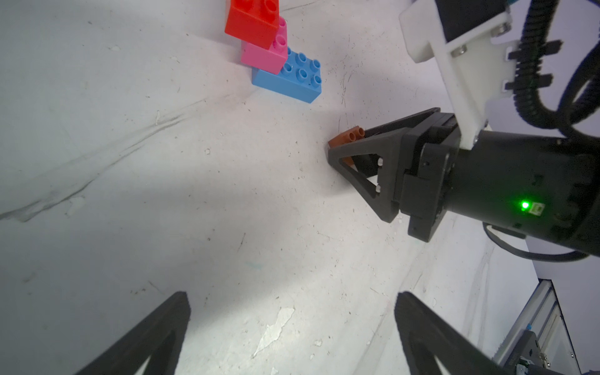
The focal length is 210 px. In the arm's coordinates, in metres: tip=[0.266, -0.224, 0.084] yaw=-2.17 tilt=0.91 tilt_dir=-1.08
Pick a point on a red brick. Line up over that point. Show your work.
Red brick: at (253, 22)
Where the gripper would land: (247, 286)
Offset right in the image ≈ -0.026 m (measured in the arm's xy plane; from this camera angle, the point appears right of the landing spot)
Offset up in the image ≈ 0.151 m
Image right, in the arm's axes = (cos(yaw), sin(yaw)) = (cos(-2.17), sin(-2.17)) = (-0.564, -0.826)
Image up, in the arm's axes = (-sin(yaw), cos(yaw)) = (0.826, -0.564)
Move = offset right * image right + offset up * image up = -0.026 * (-0.564, -0.826) + 0.151 * (0.826, -0.564) = (0.139, -0.064) m
Goal = tip + move = (0.266, -0.224) + (0.139, -0.064) = (0.405, -0.288) m
Distance to move = sqrt(0.139^2 + (-0.064)^2) = 0.153 m
Lined up to begin with (within 0.02 m)? 0.153 >= 0.02, so no
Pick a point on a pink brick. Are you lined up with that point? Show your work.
Pink brick: at (264, 57)
Where the gripper would land: (247, 286)
Offset right in the image ≈ -0.009 m (measured in the arm's xy plane; from this camera angle, the point appears right of the landing spot)
Offset up in the image ≈ 0.154 m
Image right, in the arm's axes = (cos(yaw), sin(yaw)) = (cos(-2.17), sin(-2.17)) = (-0.564, -0.826)
Image up, in the arm's axes = (-sin(yaw), cos(yaw)) = (0.826, -0.564)
Move = offset right * image right + offset up * image up = -0.009 * (-0.564, -0.826) + 0.154 * (0.826, -0.564) = (0.132, -0.079) m
Goal = tip + move = (0.266, -0.224) + (0.132, -0.079) = (0.398, -0.303) m
Distance to move = sqrt(0.132^2 + (-0.079)^2) = 0.154 m
Lined up (within 0.02 m)? 0.154 >= 0.02, so no
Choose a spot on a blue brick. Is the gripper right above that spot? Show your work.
Blue brick: at (292, 78)
Where the gripper would land: (247, 286)
Offset right in the image ≈ 0.022 m
Offset up in the image ≈ 0.159 m
Image right, in the arm's axes = (cos(yaw), sin(yaw)) = (cos(-2.17), sin(-2.17)) = (-0.564, -0.826)
Image up, in the arm's axes = (-sin(yaw), cos(yaw)) = (0.826, -0.564)
Move = offset right * image right + offset up * image up = 0.022 * (-0.564, -0.826) + 0.159 * (0.826, -0.564) = (0.119, -0.108) m
Goal = tip + move = (0.266, -0.224) + (0.119, -0.108) = (0.385, -0.332) m
Distance to move = sqrt(0.119^2 + (-0.108)^2) = 0.161 m
Lined up (within 0.02 m)? 0.161 >= 0.02, so no
